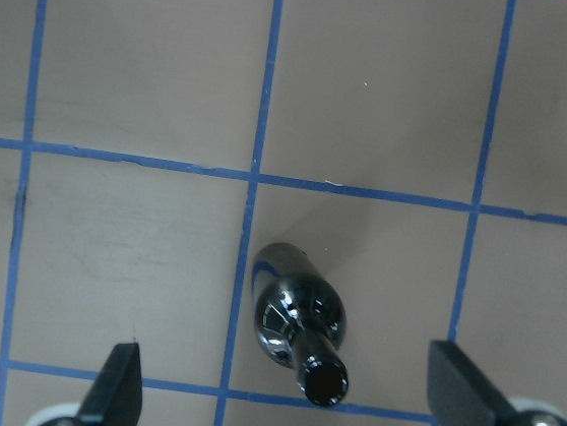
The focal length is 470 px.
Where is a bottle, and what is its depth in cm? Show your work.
Position in the image: (299, 308)
Edges: (256, 328), (345, 321)
Size in the image = √((345 - 256)² + (328 - 321)²) = 89 px
True size ≈ 6.8 cm
Depth = focal length × true size / size in the image = 470 × 6.8 / 89 = 35.9 cm
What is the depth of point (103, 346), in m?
0.510
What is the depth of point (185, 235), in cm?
50.3
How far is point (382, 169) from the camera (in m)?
0.502
